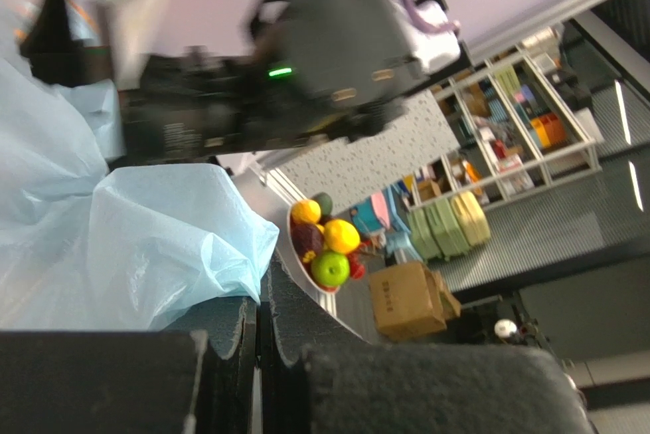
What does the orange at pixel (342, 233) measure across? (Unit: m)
Approximately 0.071 m
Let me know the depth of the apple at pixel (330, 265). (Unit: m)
Approximately 0.869 m
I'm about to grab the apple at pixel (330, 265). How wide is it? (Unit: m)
Approximately 0.081 m
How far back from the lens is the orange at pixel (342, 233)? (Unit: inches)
Approximately 33.8 in
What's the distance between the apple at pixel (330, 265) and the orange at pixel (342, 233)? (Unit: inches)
Approximately 2.7 in
